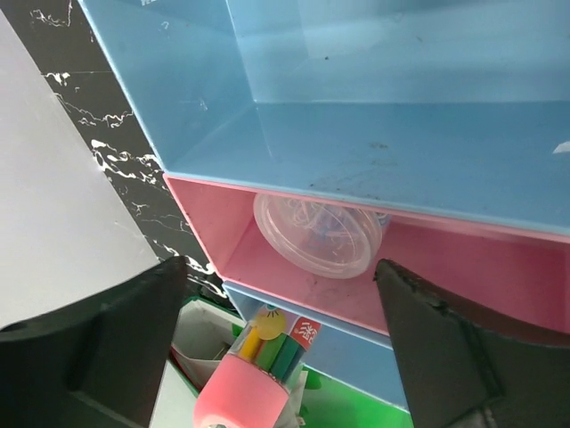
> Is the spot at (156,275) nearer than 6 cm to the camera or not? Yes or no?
no
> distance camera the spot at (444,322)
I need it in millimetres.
That's 85 mm.
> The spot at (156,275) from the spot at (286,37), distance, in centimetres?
It's about 11.8 cm.
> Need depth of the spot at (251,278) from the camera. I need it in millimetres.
That's 193 mm.
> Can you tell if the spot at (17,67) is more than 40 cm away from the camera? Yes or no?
no
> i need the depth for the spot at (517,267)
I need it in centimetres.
Roughly 15.8 cm from the viewpoint.
